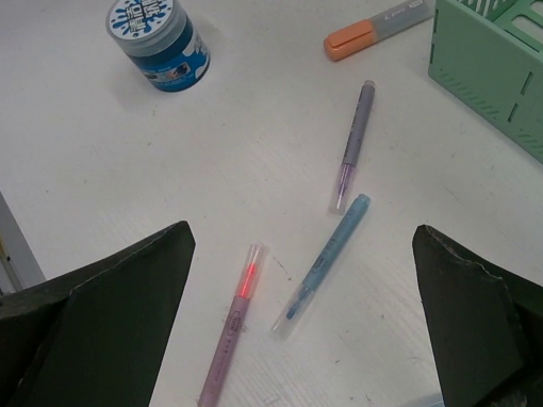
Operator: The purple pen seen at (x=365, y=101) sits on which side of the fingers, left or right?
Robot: My answer: right.
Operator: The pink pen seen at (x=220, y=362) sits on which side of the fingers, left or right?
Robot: My answer: left.
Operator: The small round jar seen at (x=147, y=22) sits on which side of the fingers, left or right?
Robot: My answer: left.
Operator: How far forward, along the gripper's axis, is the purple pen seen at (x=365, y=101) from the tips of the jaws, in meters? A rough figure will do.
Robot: Around 0.20 meters to go.
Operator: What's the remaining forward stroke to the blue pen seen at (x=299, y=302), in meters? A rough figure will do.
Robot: 0.04 meters along the approach axis.
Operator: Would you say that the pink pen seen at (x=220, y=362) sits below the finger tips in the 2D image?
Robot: Yes.
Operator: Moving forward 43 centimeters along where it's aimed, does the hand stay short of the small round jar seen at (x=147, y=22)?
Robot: No
